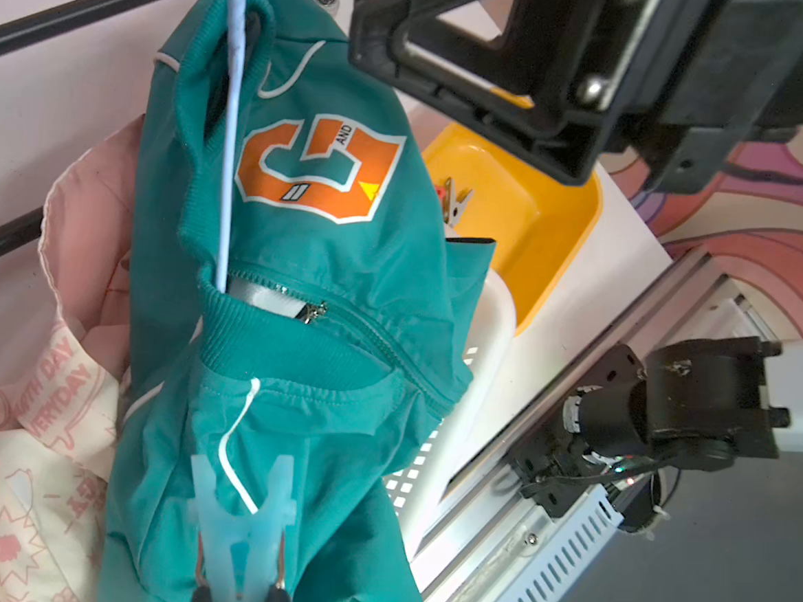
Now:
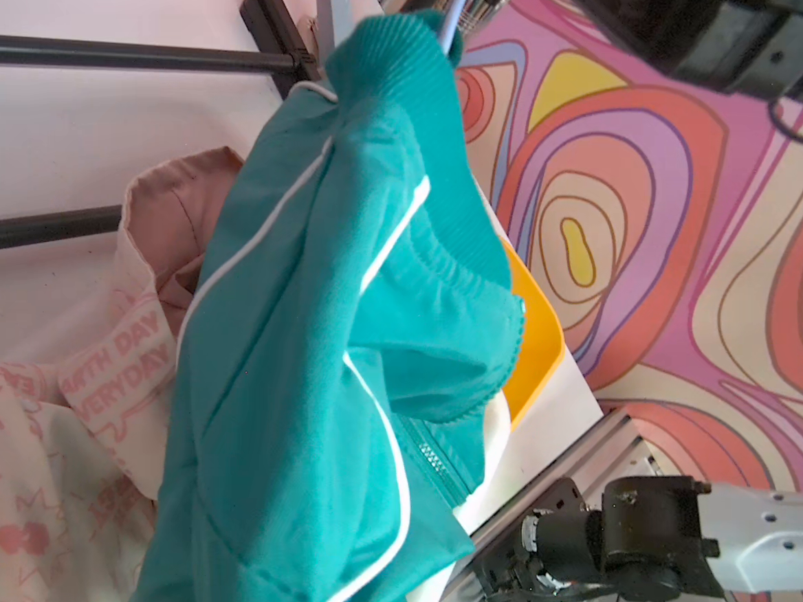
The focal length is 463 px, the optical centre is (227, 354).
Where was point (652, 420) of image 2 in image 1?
[738, 253]
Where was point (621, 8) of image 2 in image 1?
moved
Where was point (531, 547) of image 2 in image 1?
[574, 428]
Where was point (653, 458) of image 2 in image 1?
[742, 297]
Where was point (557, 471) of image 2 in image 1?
[611, 337]
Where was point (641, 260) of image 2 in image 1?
hidden
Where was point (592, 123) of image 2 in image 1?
out of view
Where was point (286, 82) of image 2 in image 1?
out of view
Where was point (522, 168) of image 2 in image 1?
out of view
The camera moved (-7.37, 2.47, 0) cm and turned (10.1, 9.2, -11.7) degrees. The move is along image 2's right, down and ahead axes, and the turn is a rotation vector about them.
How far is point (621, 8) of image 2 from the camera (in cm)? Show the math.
In image 1: it moved, so can't triangulate
Depth by eye ≈ 16.0 cm
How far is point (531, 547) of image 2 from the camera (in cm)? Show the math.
In image 1: (574, 428)
Lens distortion: small, but non-square pixels can throw off triangulation
Depth by eye ≈ 46.2 cm
